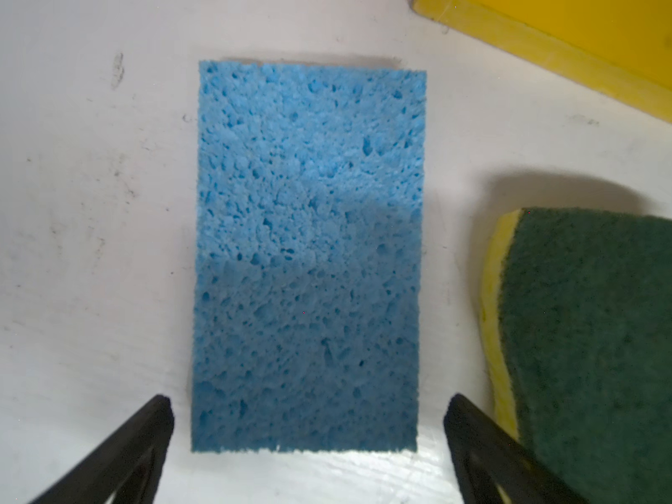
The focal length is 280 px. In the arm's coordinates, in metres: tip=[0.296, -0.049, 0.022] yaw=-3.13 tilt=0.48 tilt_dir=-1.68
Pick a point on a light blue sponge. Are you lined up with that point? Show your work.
Light blue sponge: pixel (309, 253)
Where the gripper would land: (306, 406)
Gap right in the picture ≈ 0.001 m
Gap up in the picture ≈ 0.048 m
Picture right, in the arm's axes = (cos(yaw), sin(yaw)) = (cos(-3.13), sin(-3.13)) = (-1.000, -0.012)
Picture up, in the arm's axes = (-sin(yaw), cos(yaw)) = (0.012, -1.000)
Move = gap right × picture right + gap up × picture up = 0.001 × (-1.000, -0.012) + 0.048 × (0.012, -1.000) = (0.000, -0.048) m
Goal = tip + move = (0.296, -0.049) + (0.000, -0.048) = (0.296, -0.097) m
Length of the move = √(0.000² + (-0.048)²) = 0.048 m
Lined up (within 0.02 m)? 0.048 ≥ 0.02, so no
